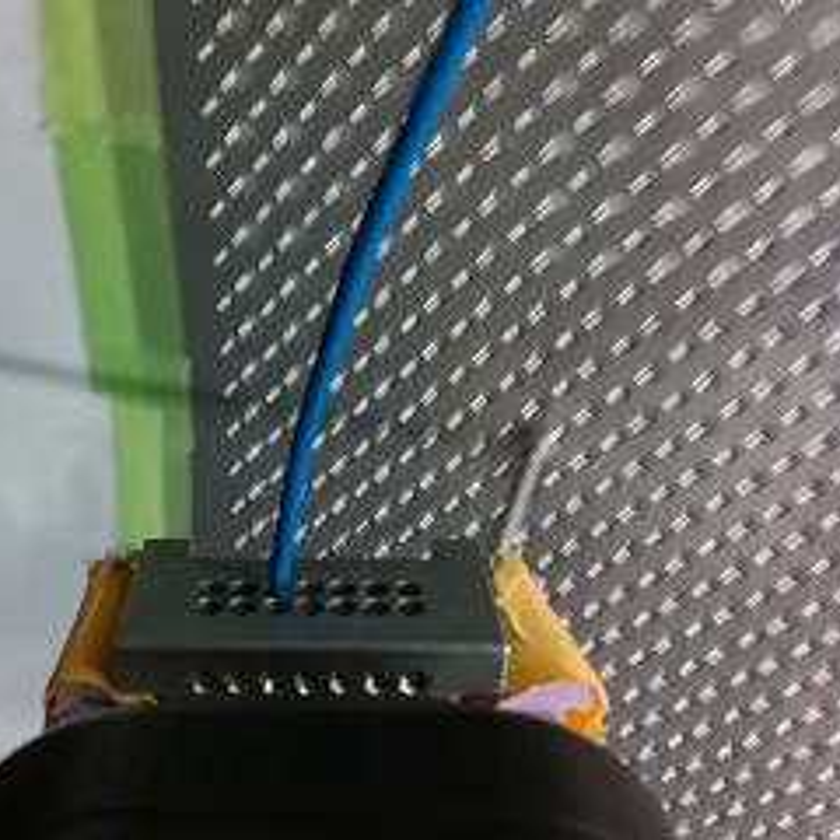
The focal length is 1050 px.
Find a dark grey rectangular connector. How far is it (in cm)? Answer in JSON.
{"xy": [383, 631], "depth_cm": 11.2}
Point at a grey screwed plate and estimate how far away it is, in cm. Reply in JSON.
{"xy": [698, 288], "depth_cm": 37.1}
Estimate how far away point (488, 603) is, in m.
0.117
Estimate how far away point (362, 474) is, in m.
0.456
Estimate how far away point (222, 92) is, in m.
0.402
